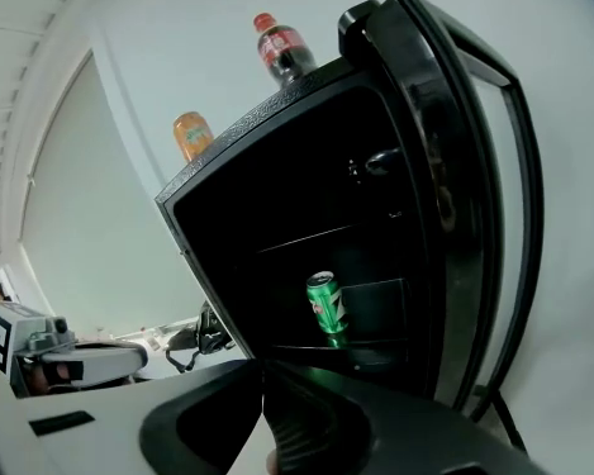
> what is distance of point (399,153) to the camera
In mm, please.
Looks like 172 mm.
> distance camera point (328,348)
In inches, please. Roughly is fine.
Depth: 14 in.
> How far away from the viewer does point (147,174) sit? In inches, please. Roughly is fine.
It's 26 in away.
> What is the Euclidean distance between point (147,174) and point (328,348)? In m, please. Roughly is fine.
Just about 0.91 m.
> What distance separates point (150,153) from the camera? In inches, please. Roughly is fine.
25 in from the camera.
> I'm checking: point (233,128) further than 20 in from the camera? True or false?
false
